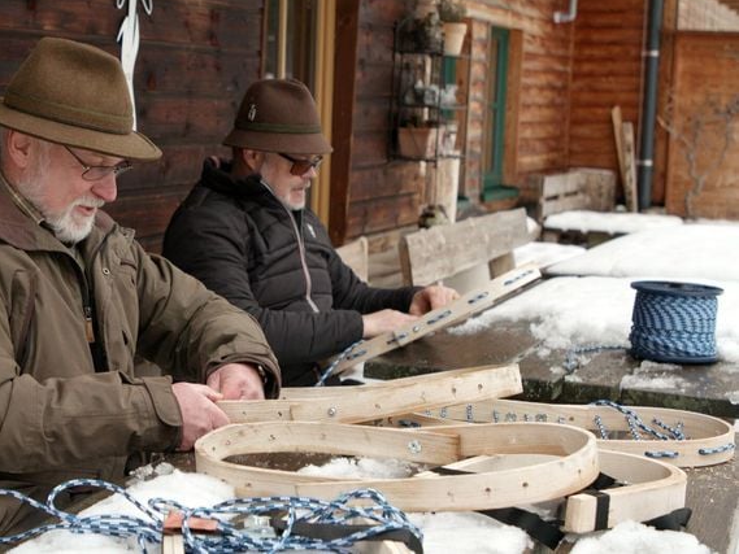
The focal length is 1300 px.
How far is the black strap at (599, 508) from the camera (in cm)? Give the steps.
Edge pixels: (597, 490), (605, 529)
Physical size ≈ 6.0 cm
Apparent size = √((605 - 597)² + (529 - 490)²) = 40 px
Distance = focal length · physical size / apparent size = 1300 · 6.0 / 40 = 195.0 cm
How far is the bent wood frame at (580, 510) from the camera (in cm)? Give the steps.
Edge pixels: (444, 467), (686, 501)
Physical size ≈ 38.8 cm
Apparent size = √((686 - 444)² + (501 - 467)²) = 244 px
Distance = focal length · physical size / apparent size = 1300 · 38.8 / 244 = 206.7 cm
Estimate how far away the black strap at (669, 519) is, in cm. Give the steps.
Edge pixels: (646, 525), (690, 508)
Physical size ≈ 7.4 cm
Apparent size = √((690 - 646)² + (525 - 508)²) = 47 px
Distance = focal length · physical size / apparent size = 1300 · 7.4 / 47 = 204.7 cm
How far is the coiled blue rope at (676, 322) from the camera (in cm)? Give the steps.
Edge pixels: (631, 322), (717, 322)
Physical size ≈ 22.1 cm
Apparent size = 717 - 631 = 86 px
Distance = focal length · physical size / apparent size = 1300 · 22.1 / 86 = 334.1 cm
